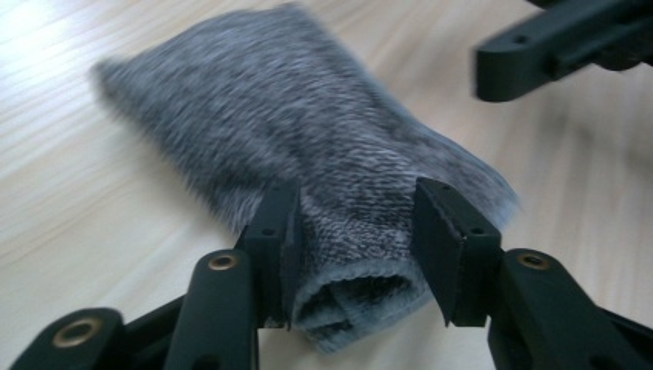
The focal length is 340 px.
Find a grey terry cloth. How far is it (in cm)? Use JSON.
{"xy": [257, 104], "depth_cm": 10.3}
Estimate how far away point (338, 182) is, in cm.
9.7
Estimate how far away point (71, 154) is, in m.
0.130
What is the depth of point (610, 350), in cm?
4.6
